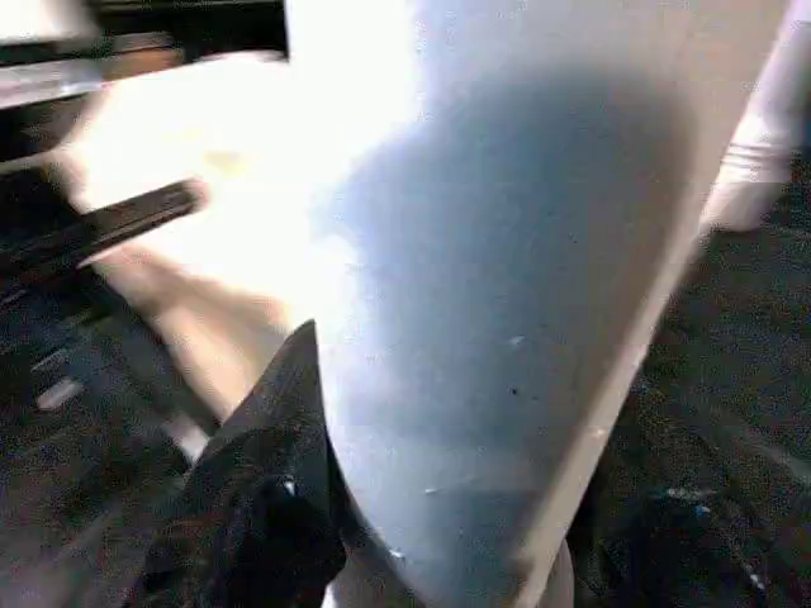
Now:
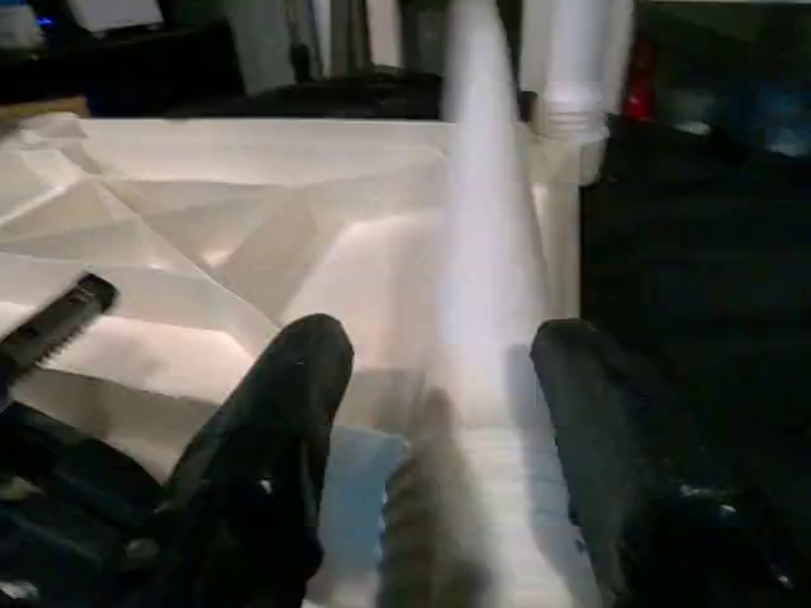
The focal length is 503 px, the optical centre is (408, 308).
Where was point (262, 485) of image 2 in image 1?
on the gripper
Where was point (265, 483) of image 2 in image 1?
on the gripper
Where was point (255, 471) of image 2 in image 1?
on the gripper
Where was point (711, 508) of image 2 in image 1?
on the gripper
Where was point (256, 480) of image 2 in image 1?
on the gripper
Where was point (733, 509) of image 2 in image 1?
on the gripper
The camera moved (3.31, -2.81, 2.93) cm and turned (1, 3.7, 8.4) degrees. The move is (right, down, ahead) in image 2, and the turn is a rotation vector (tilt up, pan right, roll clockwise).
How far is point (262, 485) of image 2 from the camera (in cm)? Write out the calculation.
Same point in image 1: it moves with the camera, so can't triangulate
Depth ≈ 6.4 cm
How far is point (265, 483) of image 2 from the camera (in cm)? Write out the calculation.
Same point in image 1: it moves with the camera, so can't triangulate
Depth ≈ 6.4 cm
